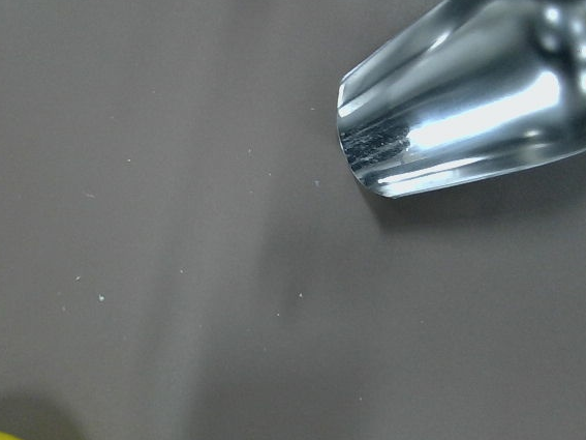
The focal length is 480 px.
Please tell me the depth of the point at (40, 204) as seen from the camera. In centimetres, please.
29.8 cm
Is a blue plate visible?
no
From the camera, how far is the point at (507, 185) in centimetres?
25.5 cm
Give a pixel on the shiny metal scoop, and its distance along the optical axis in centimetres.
(473, 95), 24.3 cm
